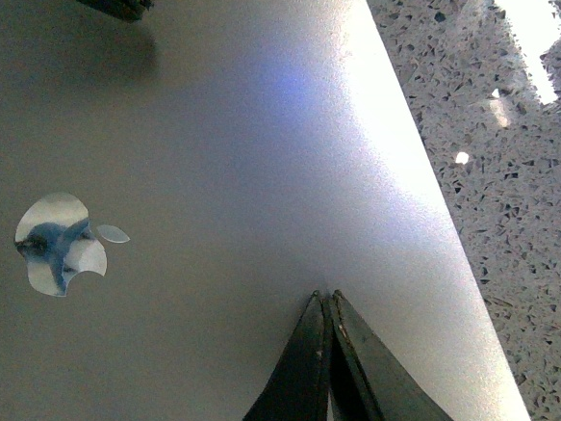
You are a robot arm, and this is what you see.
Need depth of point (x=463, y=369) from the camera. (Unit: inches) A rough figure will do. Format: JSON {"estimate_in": 4}
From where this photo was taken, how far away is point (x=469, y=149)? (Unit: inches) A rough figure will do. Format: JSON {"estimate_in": 4}
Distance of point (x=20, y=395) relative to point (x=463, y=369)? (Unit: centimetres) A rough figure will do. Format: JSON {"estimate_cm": 14}
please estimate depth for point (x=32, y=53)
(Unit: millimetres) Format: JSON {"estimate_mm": 117}
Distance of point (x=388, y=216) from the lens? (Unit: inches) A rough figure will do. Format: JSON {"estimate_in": 4}
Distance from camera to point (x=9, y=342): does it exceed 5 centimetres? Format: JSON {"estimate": true}
